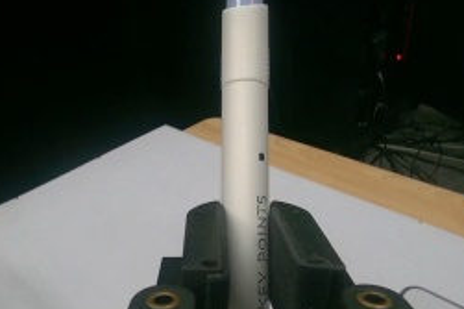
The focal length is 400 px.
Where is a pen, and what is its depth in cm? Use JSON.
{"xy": [246, 100], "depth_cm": 9.0}
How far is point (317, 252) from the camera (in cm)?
7.7
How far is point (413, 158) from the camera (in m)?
1.769
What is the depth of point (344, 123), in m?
1.607
